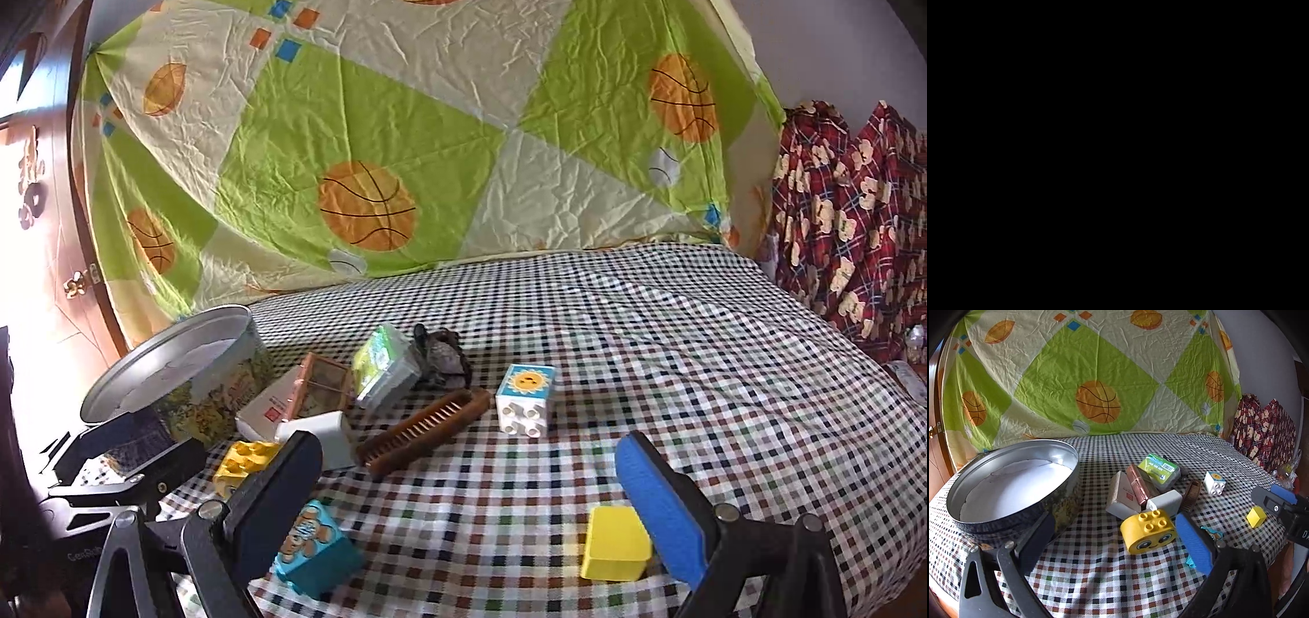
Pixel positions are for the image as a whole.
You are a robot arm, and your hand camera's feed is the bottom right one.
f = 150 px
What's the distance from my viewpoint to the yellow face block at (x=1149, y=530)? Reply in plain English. In camera coordinates, the yellow face block at (x=1149, y=530) has a depth of 0.133 metres.
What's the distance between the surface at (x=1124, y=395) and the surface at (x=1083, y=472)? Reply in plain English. The estimated distance from the surface at (x=1083, y=472) to the surface at (x=1124, y=395) is 0.325 metres.
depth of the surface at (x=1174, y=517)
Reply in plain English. The distance from the camera to the surface at (x=1174, y=517) is 0.196 metres.
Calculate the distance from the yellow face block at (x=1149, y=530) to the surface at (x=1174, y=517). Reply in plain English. The yellow face block at (x=1149, y=530) and the surface at (x=1174, y=517) are 0.084 metres apart.
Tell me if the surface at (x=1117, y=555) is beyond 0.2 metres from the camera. nope
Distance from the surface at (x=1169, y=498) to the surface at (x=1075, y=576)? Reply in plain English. The surface at (x=1169, y=498) lies at a distance from the surface at (x=1075, y=576) of about 0.150 metres.
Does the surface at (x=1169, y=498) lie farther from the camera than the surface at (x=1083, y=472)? nope
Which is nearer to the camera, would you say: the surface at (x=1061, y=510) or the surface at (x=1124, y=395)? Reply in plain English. Looking at the surface at (x=1061, y=510) and the surface at (x=1124, y=395), the camera sits closer to the surface at (x=1061, y=510).
